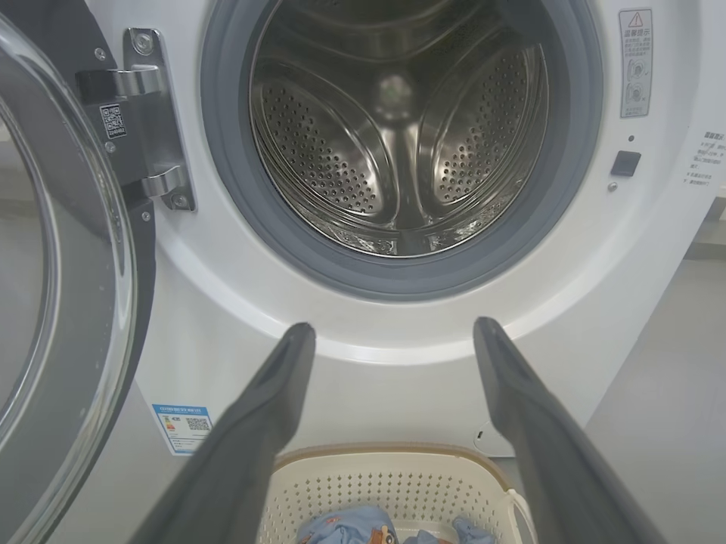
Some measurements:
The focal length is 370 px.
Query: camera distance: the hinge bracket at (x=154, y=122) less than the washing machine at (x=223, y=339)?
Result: yes
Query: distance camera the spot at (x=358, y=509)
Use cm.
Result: 42.2 cm
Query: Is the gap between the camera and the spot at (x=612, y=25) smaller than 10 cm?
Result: no
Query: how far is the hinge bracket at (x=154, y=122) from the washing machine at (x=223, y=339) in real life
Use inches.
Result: 8.4 in
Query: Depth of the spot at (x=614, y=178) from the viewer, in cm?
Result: 32.1 cm
